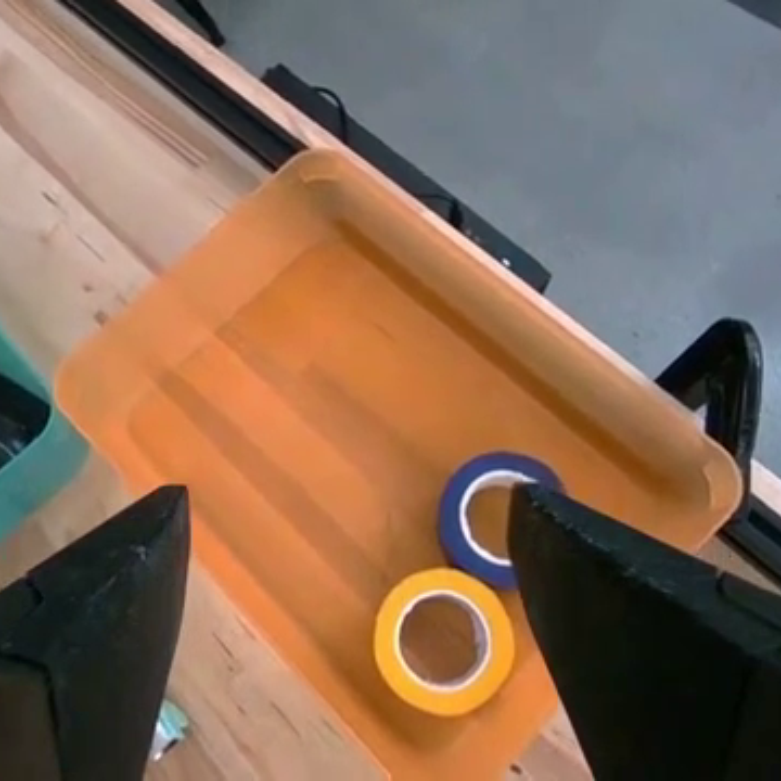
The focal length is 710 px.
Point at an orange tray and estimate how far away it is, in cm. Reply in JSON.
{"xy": [302, 346], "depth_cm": 39.2}
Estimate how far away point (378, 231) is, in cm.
38.4
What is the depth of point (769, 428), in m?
1.178
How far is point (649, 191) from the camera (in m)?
1.360
